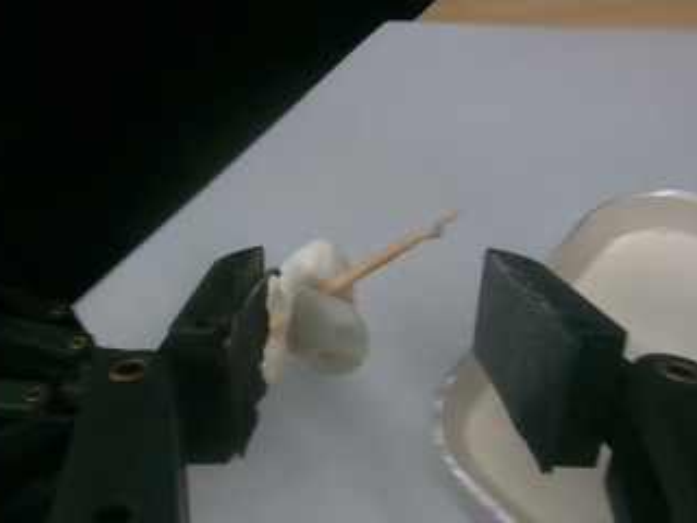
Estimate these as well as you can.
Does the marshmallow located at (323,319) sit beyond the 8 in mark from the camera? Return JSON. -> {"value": false}
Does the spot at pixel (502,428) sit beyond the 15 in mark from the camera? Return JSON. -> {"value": false}
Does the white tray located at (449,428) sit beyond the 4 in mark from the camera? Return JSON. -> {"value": true}
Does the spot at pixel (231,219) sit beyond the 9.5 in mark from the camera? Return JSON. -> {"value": true}
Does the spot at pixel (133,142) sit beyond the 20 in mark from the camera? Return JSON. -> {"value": true}
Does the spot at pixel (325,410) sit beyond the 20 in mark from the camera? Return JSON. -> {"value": false}
